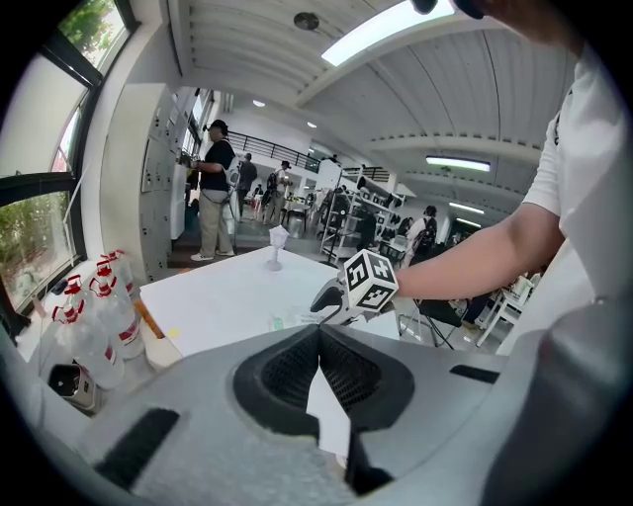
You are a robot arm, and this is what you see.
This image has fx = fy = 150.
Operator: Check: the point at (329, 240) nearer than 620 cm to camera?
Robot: yep
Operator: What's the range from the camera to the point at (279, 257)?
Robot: roughly 77.3 cm
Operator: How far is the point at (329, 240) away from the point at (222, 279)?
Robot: roughly 311.3 cm
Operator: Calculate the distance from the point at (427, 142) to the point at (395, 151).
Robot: roughly 108.0 cm
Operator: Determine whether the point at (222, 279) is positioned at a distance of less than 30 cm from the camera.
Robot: nope
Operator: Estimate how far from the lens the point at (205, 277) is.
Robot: roughly 44.6 cm
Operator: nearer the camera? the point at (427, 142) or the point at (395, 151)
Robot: the point at (427, 142)
